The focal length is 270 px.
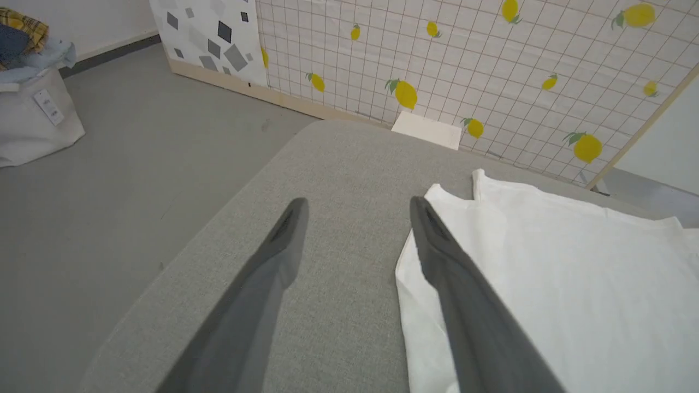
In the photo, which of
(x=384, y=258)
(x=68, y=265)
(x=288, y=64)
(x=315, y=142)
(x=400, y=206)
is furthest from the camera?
(x=288, y=64)

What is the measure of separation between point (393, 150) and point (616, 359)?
0.357 m

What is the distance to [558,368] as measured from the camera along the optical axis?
0.223 m

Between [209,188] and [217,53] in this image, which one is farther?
[217,53]

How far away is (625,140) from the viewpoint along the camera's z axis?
74.2cm

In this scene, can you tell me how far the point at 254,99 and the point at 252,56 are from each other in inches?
8.12

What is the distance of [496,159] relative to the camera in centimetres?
94.2

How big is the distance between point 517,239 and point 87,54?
1.911m

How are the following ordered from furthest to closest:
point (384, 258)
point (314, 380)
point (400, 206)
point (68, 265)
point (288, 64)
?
point (288, 64) → point (68, 265) → point (400, 206) → point (384, 258) → point (314, 380)

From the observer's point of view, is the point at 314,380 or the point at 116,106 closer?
the point at 314,380

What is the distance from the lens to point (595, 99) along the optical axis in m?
0.714

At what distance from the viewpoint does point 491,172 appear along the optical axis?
1.404 ft

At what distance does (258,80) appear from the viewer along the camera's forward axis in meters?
1.132

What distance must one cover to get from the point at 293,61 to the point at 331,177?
79.1cm

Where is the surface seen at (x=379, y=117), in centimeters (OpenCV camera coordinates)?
(12.4, -26.2, 102.0)

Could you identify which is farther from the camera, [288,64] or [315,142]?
[288,64]

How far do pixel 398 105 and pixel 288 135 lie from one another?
43.4 centimetres

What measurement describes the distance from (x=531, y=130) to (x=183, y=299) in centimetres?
98.4

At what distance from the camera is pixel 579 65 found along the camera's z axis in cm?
68.4

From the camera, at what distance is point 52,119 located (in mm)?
852

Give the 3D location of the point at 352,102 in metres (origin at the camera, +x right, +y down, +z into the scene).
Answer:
(0.020, -0.319, 1.025)

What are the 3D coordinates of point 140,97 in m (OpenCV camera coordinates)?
(-0.921, -0.394, 1.173)

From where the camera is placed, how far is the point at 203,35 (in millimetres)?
1085
